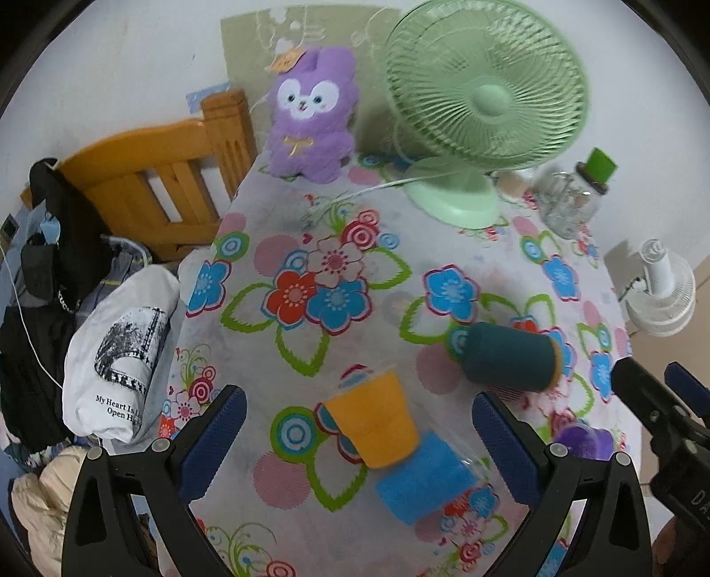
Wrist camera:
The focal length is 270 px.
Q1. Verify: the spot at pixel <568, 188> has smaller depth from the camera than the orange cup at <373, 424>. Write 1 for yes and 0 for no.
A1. 0

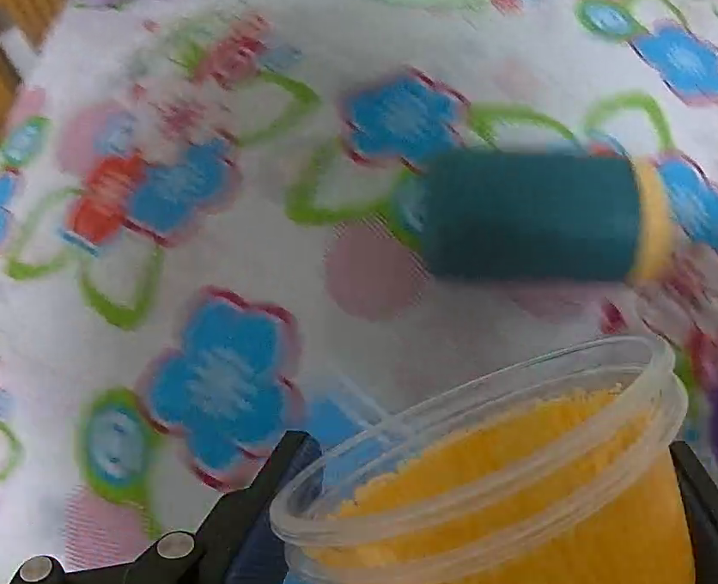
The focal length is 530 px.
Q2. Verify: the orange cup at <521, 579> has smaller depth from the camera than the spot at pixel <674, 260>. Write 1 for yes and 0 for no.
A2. 1

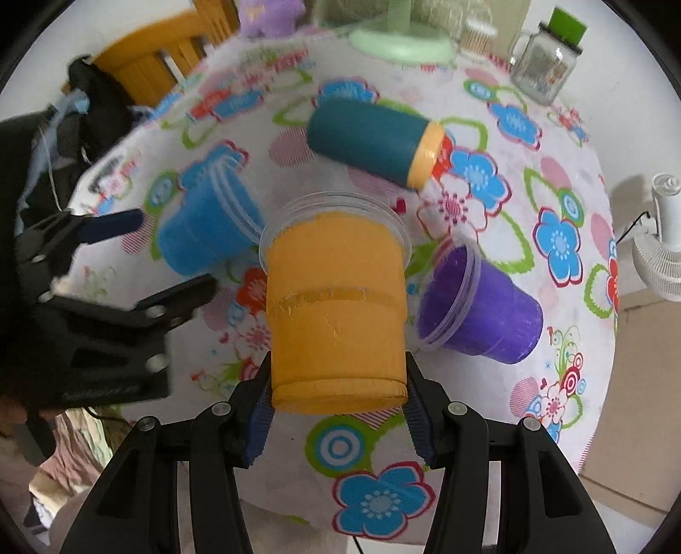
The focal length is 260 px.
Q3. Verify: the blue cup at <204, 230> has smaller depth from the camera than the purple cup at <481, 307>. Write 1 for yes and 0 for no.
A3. 0

